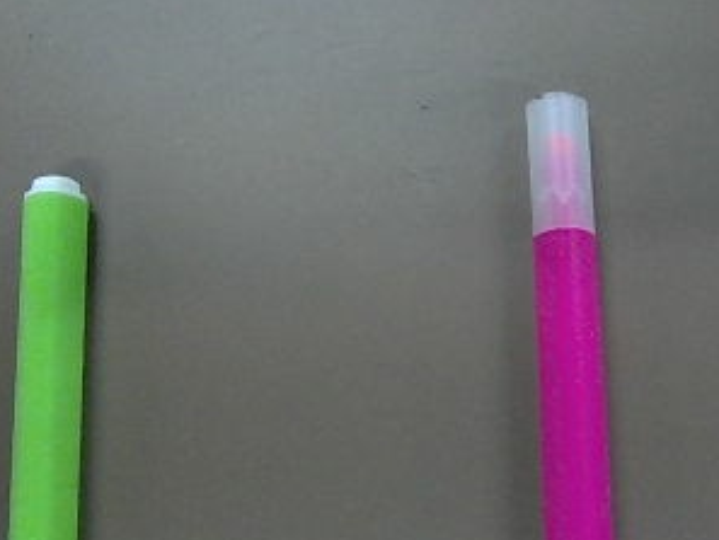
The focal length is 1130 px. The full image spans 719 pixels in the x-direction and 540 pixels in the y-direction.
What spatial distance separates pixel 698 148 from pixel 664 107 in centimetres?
1.4

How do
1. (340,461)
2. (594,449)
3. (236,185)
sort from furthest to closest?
(236,185) > (340,461) > (594,449)

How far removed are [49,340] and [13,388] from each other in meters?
0.02

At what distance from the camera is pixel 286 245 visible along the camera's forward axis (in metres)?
0.29

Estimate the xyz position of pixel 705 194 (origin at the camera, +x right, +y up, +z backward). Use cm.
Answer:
(8.6, 1.8, -27.2)

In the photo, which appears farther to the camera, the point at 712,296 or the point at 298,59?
the point at 298,59

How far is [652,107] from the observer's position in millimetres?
280

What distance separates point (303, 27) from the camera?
0.998 ft

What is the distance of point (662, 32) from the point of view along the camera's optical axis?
284 millimetres

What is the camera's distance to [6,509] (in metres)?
0.29

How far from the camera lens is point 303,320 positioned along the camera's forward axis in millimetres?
285

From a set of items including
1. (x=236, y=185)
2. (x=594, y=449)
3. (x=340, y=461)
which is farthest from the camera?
(x=236, y=185)

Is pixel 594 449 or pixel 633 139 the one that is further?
pixel 633 139

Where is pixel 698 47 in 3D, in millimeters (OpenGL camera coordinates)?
(87, 58, -282)

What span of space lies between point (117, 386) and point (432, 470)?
0.08 m

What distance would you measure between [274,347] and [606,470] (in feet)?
0.28

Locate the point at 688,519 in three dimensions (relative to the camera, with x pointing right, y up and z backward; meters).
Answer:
(0.075, -0.058, -0.255)

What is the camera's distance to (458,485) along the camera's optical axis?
0.878 ft

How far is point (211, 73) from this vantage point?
30.6 centimetres

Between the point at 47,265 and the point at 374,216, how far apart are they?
80 millimetres

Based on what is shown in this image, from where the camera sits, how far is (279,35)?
0.30 meters

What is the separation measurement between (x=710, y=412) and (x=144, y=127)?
163 millimetres

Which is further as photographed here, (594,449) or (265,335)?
(265,335)
